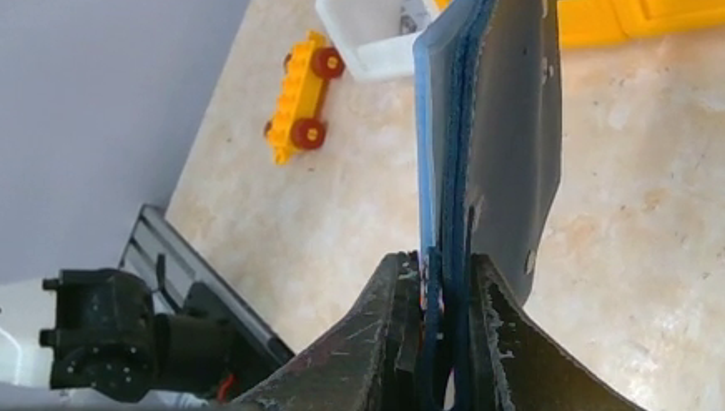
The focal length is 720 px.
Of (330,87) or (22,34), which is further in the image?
(22,34)

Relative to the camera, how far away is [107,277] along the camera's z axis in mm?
581

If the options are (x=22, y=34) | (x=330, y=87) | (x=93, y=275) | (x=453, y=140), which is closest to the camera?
(x=453, y=140)

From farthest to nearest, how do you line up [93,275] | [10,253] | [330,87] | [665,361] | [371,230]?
[10,253] > [330,87] > [93,275] > [371,230] > [665,361]

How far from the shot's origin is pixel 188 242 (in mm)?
784

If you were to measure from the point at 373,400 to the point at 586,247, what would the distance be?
0.33 metres

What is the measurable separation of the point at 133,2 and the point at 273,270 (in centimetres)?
37.4

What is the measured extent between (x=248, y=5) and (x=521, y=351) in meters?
0.84

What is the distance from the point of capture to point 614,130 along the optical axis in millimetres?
386

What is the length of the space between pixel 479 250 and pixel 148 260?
2.457ft

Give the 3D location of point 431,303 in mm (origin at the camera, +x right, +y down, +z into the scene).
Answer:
(11, 16, 115)

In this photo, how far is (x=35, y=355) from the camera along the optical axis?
53.9 centimetres

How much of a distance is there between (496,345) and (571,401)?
19mm

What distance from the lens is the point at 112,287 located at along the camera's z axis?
57.6cm

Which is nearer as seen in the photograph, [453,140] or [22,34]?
[453,140]

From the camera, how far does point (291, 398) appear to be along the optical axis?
78mm

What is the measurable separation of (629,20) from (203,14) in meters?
0.61

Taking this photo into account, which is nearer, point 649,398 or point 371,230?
point 649,398

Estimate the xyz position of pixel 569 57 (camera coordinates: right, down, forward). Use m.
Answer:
(0.127, -0.091, 0.425)

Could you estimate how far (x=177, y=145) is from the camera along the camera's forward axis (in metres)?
0.89

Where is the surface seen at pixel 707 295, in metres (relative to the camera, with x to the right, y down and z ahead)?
(0.163, 0.043, 0.322)

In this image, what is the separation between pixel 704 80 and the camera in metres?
0.35

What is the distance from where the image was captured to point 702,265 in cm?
32.7
